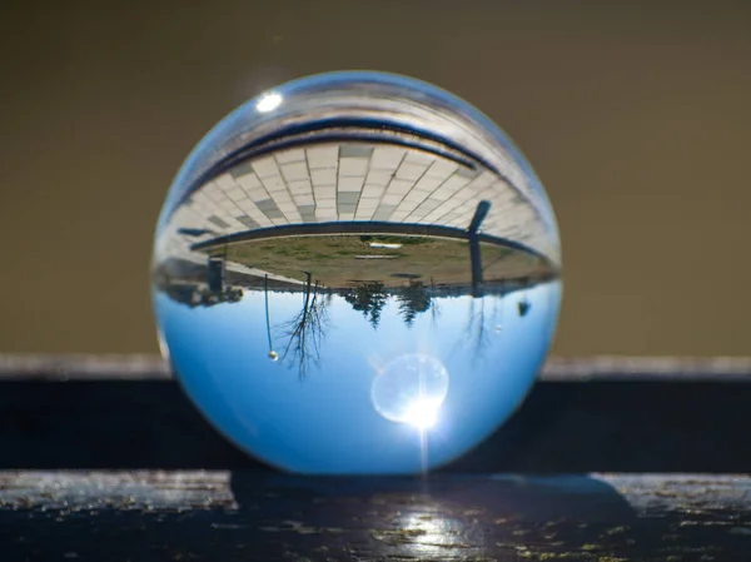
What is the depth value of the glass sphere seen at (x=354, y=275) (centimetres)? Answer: 23.7
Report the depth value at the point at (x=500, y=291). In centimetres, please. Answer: 24.9
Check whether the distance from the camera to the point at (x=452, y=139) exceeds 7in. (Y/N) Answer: Y
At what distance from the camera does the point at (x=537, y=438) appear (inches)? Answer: 12.9
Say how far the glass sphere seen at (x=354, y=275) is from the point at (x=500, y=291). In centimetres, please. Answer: 3.1
